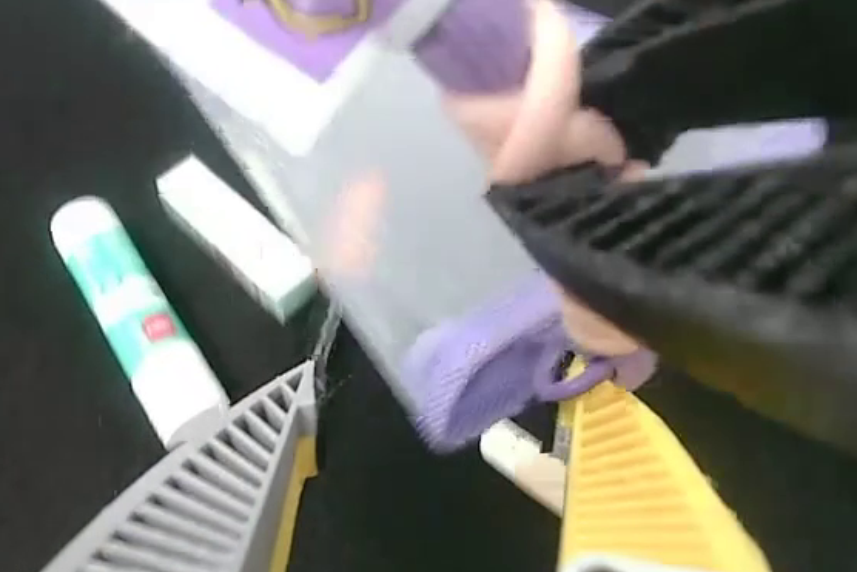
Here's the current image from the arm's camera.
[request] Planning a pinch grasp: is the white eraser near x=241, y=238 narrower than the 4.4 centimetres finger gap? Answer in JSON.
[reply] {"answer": true}
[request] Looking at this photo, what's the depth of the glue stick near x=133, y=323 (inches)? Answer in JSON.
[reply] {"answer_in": 7.9}
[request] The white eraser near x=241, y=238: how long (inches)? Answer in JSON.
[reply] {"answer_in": 2.5}
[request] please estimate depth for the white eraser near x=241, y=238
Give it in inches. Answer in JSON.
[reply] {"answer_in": 8.6}
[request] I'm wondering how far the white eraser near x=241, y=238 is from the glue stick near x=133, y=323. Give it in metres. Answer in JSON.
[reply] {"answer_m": 0.041}
